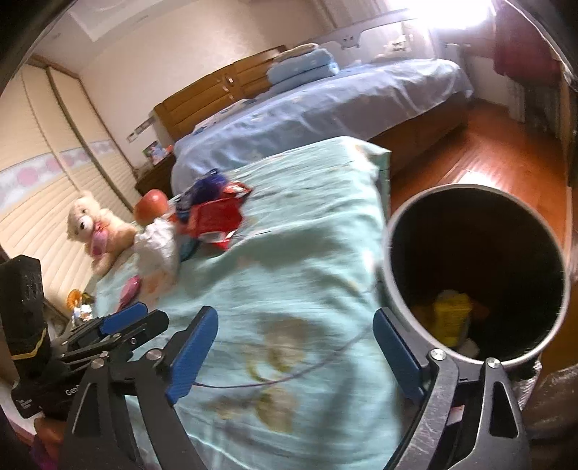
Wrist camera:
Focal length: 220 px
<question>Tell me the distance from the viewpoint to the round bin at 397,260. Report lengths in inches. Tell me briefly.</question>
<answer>It's 7.6 in away.</answer>
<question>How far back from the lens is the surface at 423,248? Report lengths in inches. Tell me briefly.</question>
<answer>It's roughly 9.2 in from the lens.</answer>
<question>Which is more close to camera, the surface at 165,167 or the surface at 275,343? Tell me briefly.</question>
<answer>The surface at 275,343 is closer to the camera.</answer>
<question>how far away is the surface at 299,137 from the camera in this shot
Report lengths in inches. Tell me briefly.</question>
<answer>Close to 23.3 in.</answer>
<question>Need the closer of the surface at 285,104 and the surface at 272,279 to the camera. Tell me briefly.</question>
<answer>It looks like the surface at 272,279 is nearer.</answer>
